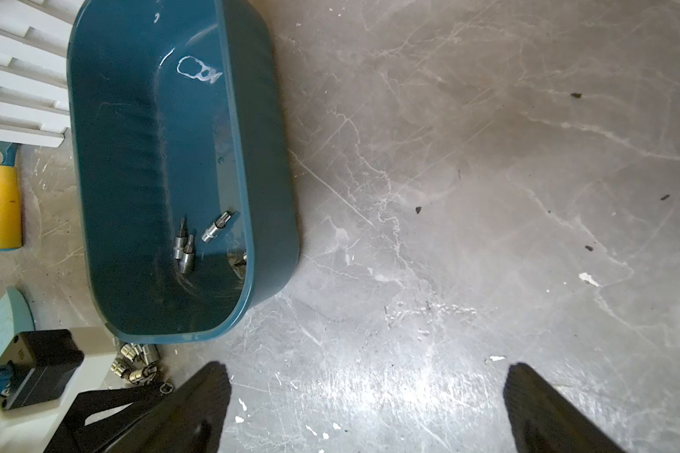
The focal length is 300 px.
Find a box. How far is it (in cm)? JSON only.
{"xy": [168, 148], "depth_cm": 28.6}
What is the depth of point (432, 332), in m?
0.20
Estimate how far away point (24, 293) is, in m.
0.40
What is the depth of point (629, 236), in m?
0.16
